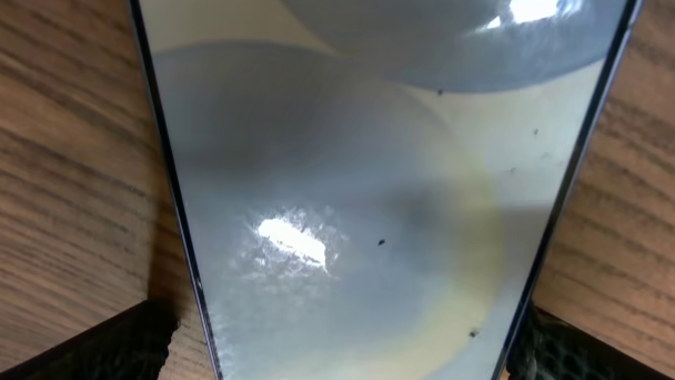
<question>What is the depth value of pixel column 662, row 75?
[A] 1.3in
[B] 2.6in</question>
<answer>B</answer>
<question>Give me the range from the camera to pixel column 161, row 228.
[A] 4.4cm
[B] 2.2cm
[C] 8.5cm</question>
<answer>C</answer>
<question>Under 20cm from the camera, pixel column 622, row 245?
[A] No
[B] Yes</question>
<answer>B</answer>
